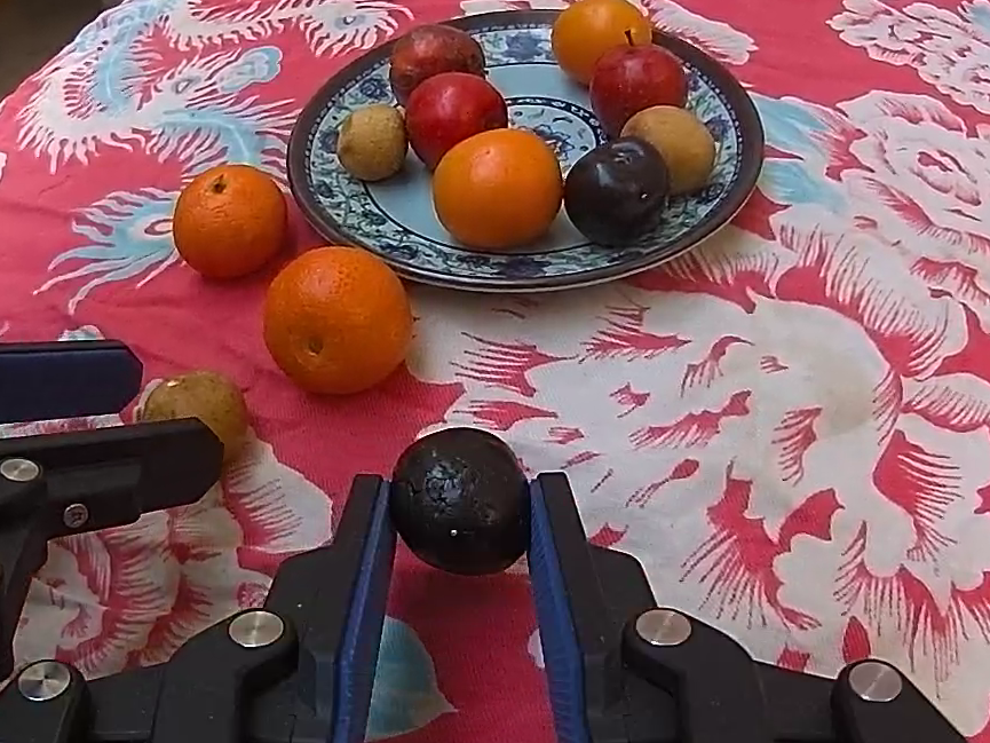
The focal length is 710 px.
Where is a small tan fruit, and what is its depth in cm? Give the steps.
Position in the image: (681, 141)
Opposite edges: (645, 109), (706, 181)
Size in pixels = √((706 − 645)² + (181 − 109)²) = 94 px
Real size ≈ 2.6 cm
Distance = focal length × real size / size in pixels = 710 × 2.6 / 94 = 19.6 cm
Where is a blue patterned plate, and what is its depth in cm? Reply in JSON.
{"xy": [389, 219], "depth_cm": 20.4}
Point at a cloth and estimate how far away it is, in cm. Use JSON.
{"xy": [929, 420], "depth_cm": 14.4}
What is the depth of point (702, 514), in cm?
13.8
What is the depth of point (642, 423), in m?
0.156
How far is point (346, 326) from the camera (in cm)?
15.1
